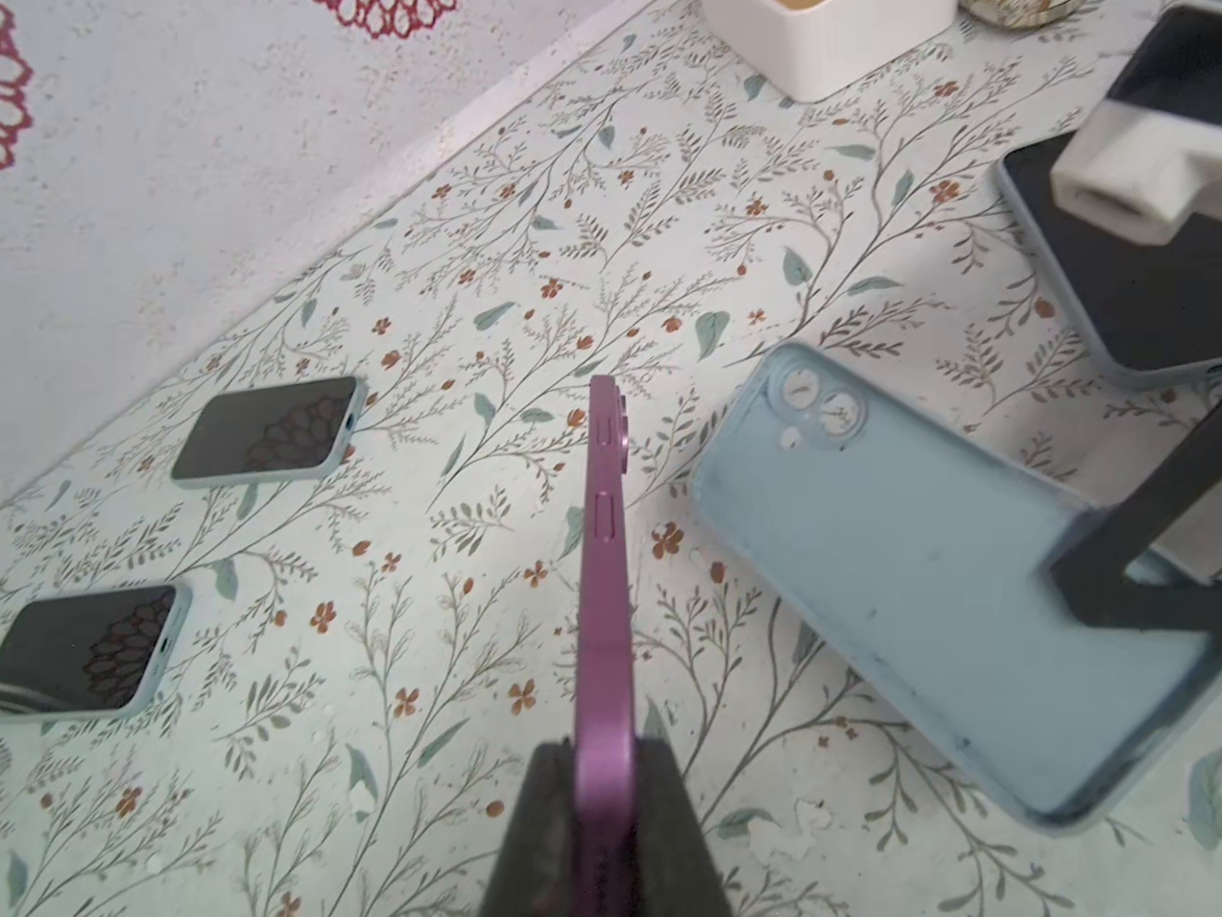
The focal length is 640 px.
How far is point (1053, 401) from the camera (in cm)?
27.8
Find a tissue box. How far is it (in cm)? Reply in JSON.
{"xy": [819, 23], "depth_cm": 41.1}
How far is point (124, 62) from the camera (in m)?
0.488
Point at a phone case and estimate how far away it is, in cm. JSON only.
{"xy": [901, 536], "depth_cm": 21.8}
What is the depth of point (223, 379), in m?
0.529
